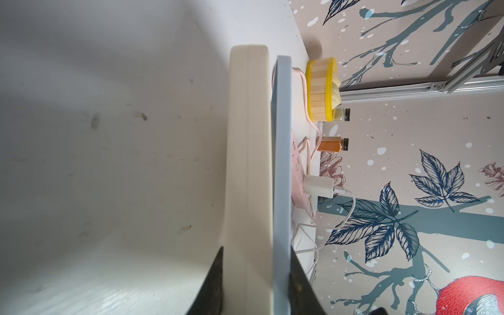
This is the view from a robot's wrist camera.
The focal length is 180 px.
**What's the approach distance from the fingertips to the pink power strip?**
Roughly 24.0 cm

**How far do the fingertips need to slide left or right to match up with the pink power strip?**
Right by 10.6 cm

